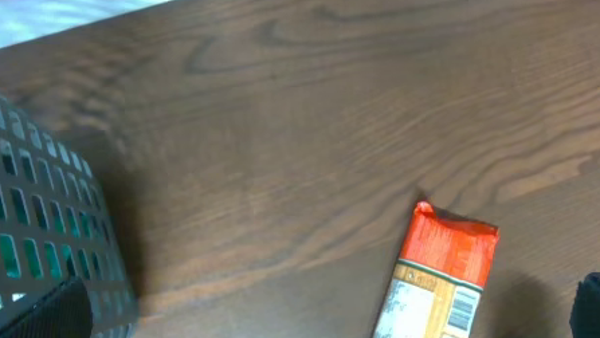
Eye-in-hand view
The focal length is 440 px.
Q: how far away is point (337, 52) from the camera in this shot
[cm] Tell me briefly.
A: The z-distance from the camera to point (337, 52) is 50.4 cm.
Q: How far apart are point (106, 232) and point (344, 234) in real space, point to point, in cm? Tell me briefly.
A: The distance from point (106, 232) to point (344, 234) is 23.4 cm.
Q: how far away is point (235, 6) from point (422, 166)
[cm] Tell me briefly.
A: Measured point to point, point (422, 166) and point (235, 6) are 29.4 cm apart.
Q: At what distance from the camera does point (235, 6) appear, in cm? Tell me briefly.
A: Relative to the camera, point (235, 6) sits at a depth of 52.8 cm.
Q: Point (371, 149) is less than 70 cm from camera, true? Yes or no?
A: yes
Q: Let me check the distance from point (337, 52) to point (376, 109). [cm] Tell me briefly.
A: A straight line from point (337, 52) to point (376, 109) would be 8.3 cm long.
